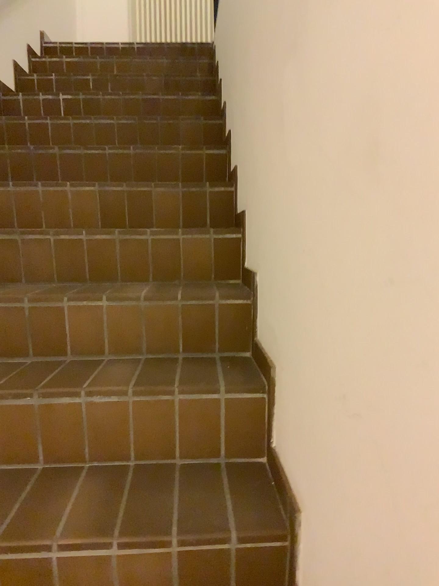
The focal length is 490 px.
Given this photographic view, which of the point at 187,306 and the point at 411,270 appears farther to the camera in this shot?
the point at 187,306

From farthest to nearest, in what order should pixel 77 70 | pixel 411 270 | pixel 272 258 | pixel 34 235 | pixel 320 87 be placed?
pixel 77 70
pixel 34 235
pixel 272 258
pixel 320 87
pixel 411 270

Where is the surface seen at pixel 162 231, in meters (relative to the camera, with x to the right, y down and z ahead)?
(-0.19, -0.19, 1.67)

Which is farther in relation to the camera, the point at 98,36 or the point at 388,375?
the point at 98,36

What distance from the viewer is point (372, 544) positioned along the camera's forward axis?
517mm

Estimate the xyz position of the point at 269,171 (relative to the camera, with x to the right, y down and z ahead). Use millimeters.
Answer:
(121, -270, 1155)

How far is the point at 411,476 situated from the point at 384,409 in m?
0.08

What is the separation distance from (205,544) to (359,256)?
2.02 ft

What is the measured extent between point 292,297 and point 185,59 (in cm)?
284

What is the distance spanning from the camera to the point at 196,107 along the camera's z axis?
2668 millimetres

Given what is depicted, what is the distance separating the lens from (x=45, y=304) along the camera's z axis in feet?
4.48

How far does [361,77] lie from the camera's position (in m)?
0.55

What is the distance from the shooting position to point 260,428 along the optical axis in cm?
114

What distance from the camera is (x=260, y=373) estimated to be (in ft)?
3.87

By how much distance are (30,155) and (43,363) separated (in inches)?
48.1

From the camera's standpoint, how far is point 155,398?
112 centimetres

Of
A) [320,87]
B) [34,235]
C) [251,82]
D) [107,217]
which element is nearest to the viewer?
[320,87]

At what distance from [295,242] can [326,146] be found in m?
0.24

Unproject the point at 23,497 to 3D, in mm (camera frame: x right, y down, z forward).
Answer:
(-400, 429, 1004)

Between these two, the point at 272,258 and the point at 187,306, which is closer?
the point at 272,258

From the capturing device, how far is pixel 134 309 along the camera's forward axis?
137 centimetres

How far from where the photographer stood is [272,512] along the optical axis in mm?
926

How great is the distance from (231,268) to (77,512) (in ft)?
3.08
